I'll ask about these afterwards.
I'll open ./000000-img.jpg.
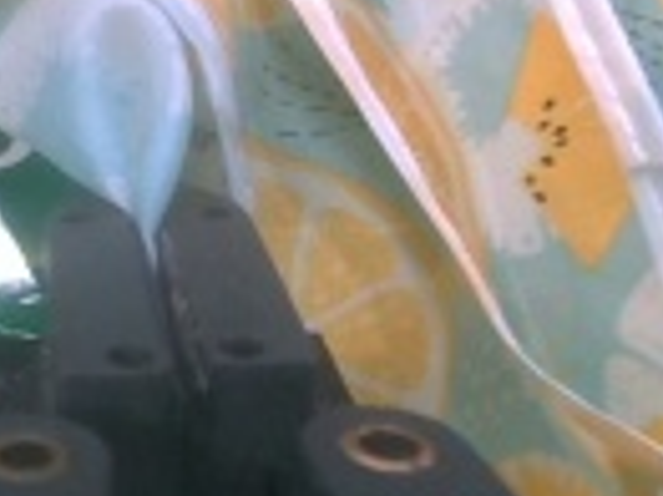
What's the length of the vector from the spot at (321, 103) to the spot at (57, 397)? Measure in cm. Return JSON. {"result_cm": 10.7}
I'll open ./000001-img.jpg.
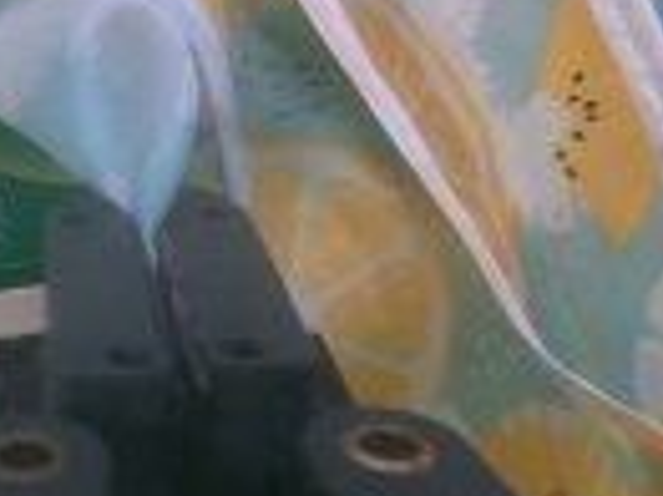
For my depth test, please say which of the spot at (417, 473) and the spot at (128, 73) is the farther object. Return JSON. {"result": "spot at (128, 73)"}
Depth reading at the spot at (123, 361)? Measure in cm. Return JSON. {"result_cm": 8.1}
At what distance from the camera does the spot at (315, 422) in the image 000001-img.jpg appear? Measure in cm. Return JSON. {"result_cm": 7.6}
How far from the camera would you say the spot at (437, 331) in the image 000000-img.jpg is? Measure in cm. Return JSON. {"result_cm": 18.7}
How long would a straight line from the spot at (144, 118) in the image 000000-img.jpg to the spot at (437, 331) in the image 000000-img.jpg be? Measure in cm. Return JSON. {"result_cm": 7.1}
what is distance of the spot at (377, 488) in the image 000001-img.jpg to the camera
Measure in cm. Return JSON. {"result_cm": 7.0}
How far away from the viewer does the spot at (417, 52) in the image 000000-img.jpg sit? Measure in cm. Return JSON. {"result_cm": 19.6}
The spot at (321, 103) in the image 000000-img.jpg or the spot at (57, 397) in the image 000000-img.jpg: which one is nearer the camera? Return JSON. {"result": "spot at (57, 397) in the image 000000-img.jpg"}
